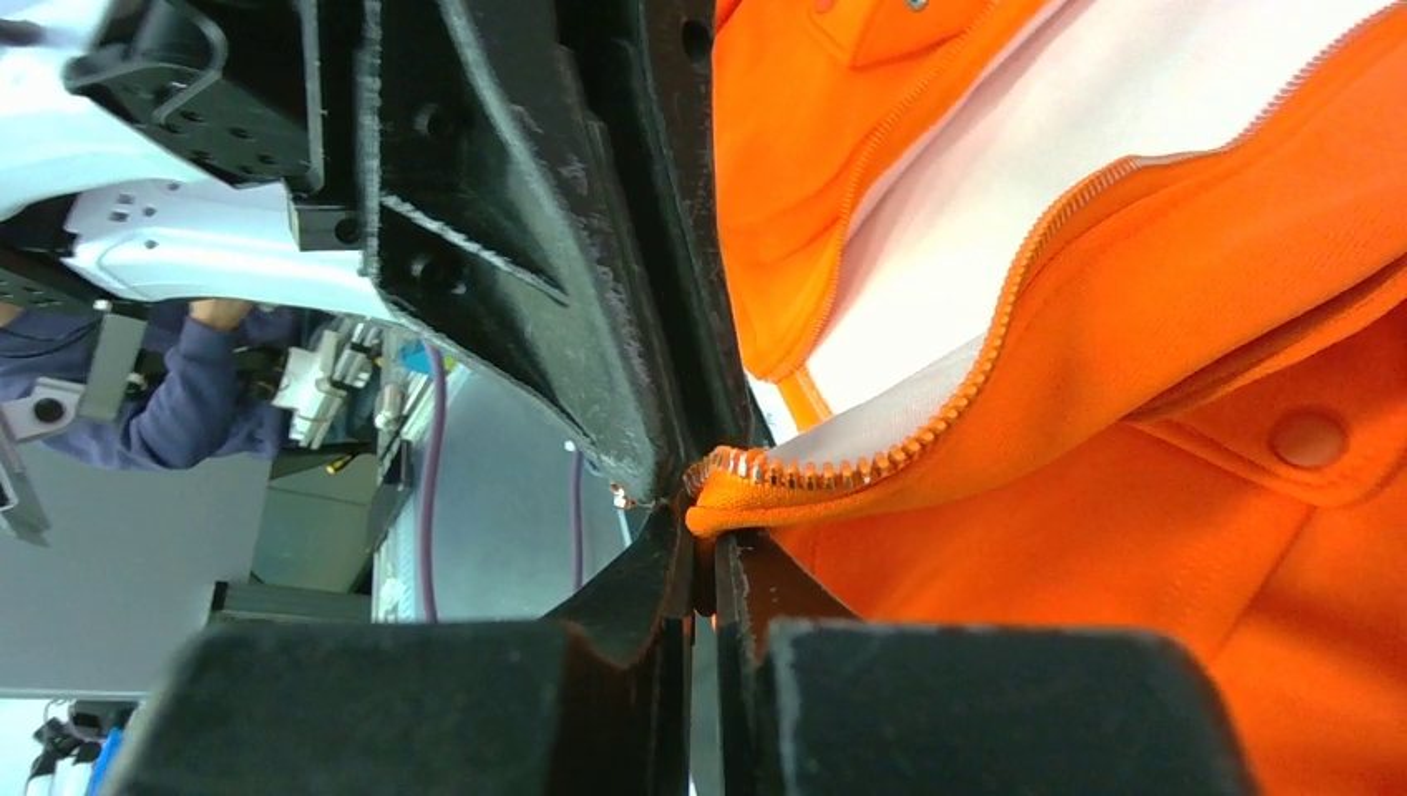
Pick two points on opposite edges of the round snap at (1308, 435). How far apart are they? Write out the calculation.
Real size ≈ 1.5 cm
Opposite edges: (1308, 413), (1308, 468)
Apparent size = 468 - 413 = 55 px
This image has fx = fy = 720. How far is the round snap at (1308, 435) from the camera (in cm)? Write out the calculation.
Depth = focal length · real size / apparent size = 720 · 1.5 / 55 = 19.6 cm
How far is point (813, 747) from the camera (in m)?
0.031
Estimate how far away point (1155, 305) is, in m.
0.151
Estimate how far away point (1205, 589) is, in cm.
20.5
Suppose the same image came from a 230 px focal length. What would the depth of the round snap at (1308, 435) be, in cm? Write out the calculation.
Depth = focal length · real size / apparent size = 230 · 1.5 / 55 = 6.3 cm
